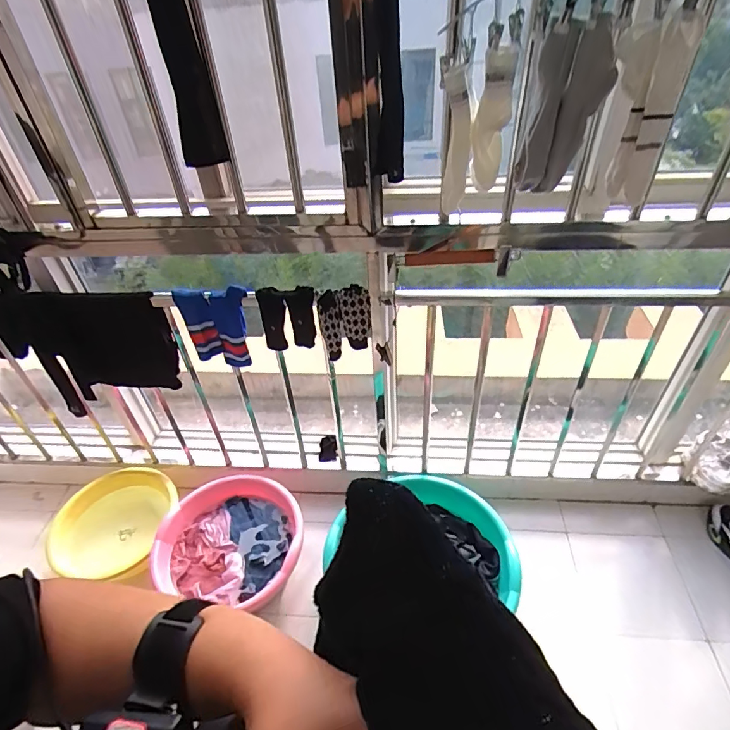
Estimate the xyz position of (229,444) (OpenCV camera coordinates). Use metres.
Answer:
(-0.498, 0.291, 1.686)

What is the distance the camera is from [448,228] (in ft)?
3.127

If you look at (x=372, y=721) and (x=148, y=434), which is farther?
(x=148, y=434)

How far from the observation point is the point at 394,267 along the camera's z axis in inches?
40.40

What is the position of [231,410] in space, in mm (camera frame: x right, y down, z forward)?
(-572, 194, 1976)

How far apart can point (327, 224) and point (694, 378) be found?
1091 mm

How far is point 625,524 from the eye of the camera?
1.512 m

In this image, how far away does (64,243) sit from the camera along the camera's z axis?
1043mm

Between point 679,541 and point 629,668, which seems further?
point 679,541

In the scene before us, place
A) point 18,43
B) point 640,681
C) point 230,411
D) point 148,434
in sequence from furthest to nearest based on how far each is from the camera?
point 230,411 > point 148,434 > point 640,681 > point 18,43

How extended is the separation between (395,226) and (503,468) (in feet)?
3.061

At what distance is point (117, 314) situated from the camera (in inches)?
44.65

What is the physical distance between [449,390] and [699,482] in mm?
865

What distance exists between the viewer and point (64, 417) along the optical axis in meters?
1.726

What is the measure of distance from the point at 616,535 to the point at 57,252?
1.781 meters

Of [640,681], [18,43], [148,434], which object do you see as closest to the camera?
[18,43]

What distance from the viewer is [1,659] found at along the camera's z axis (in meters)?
0.258

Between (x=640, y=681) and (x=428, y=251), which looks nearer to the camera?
(x=428, y=251)

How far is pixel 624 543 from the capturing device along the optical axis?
1472mm

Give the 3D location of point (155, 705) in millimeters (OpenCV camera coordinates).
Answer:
(-123, 199, 269)

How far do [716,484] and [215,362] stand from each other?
1.852 meters

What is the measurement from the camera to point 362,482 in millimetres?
231

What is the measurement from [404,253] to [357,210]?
0.484 ft
